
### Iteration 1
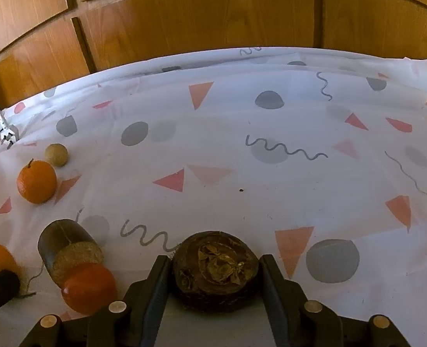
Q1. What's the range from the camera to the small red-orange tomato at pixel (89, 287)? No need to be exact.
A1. 4 in

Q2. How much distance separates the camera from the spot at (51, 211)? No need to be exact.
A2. 6 in

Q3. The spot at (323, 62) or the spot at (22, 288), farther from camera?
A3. the spot at (323, 62)


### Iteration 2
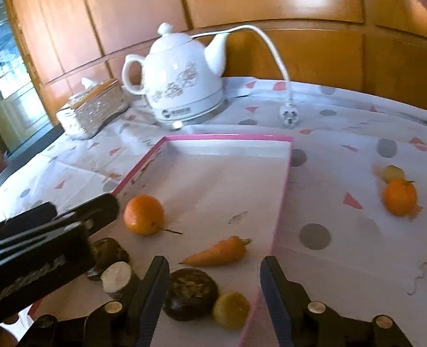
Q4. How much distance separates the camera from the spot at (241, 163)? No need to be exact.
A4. 12 in

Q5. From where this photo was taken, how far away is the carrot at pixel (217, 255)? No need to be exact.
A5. 7 in

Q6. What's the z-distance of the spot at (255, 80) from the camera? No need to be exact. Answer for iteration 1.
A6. 9 in

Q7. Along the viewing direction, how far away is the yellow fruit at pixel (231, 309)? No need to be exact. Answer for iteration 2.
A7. 5 in


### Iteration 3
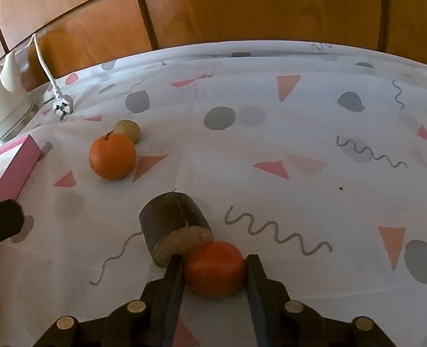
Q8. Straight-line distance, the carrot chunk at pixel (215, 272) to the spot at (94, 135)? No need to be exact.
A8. 8 in


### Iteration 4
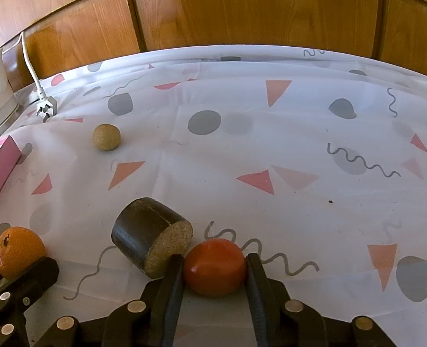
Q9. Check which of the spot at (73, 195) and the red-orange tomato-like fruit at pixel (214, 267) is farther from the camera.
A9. the spot at (73, 195)

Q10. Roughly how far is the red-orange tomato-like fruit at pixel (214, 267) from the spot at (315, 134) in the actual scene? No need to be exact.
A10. 6 in

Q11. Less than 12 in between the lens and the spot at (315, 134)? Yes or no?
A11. yes

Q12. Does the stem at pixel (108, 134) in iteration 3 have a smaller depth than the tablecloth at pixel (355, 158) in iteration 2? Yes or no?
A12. yes

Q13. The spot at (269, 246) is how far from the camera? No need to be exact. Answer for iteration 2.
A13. 8 in

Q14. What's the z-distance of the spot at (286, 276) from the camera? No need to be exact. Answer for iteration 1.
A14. 4 in

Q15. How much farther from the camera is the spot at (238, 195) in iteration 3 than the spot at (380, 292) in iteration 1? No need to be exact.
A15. 3 in

